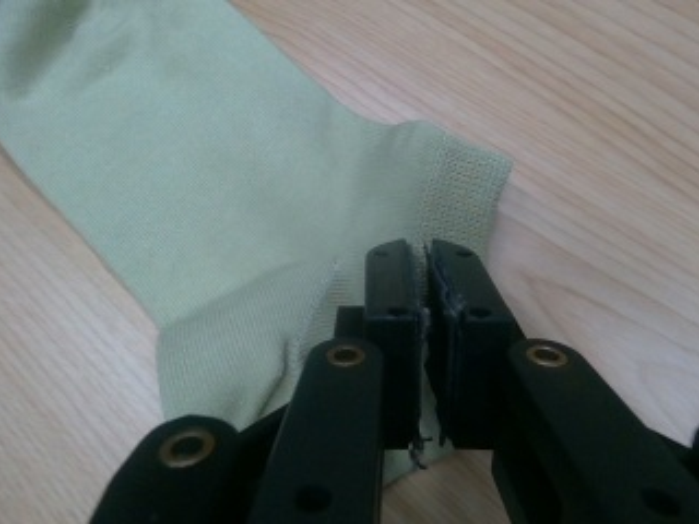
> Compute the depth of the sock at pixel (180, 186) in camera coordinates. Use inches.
5.2
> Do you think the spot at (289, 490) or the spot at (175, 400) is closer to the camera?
spot at (289, 490)
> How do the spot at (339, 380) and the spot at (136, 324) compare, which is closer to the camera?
spot at (339, 380)
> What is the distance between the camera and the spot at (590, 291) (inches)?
4.5
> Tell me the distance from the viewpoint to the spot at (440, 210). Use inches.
4.0
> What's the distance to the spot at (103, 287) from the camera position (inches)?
4.9
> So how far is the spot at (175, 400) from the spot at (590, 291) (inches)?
3.8
